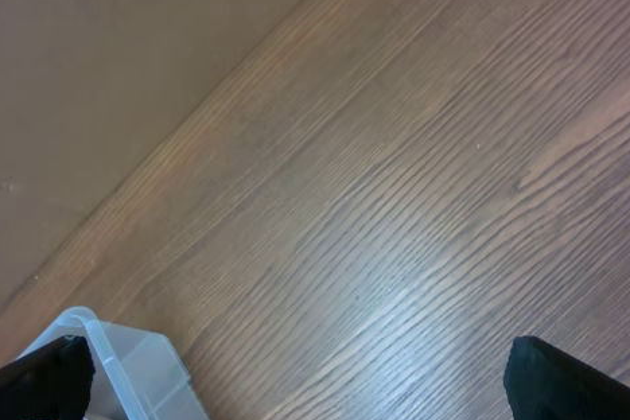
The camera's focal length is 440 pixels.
Q: How far is the container at (142,396) from where the picture was taken?
A: 384 mm
Q: what correction lines the end effector up with the container at (142,396)? horizontal and vertical
A: Left by 134 mm / down by 245 mm
